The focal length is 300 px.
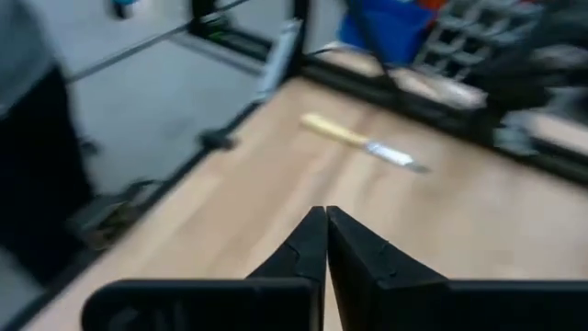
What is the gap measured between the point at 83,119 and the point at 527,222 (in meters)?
2.01

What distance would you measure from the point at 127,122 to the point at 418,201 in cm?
172.3

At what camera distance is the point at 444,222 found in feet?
1.30

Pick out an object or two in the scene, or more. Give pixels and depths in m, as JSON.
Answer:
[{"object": "knife", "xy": [360, 143], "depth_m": 0.482}]

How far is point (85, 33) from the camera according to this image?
223.9cm

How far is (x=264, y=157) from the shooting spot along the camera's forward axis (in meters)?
0.44

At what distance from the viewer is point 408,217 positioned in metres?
0.40

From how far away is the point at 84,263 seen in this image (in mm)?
315

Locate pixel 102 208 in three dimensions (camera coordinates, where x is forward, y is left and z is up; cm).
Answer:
(30.6, 20.2, -4.4)

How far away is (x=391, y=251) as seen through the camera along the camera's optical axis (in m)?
0.07

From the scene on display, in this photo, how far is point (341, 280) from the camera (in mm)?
83

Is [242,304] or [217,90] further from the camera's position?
[217,90]

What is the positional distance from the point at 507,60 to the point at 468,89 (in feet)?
0.64

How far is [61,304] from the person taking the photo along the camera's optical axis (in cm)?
28.9

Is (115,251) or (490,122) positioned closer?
(115,251)

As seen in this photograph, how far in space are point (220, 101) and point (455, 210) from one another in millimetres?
1693

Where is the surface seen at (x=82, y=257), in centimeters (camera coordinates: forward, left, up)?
(31.6, 23.1, -9.9)

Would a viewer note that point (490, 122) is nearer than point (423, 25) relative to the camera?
Yes
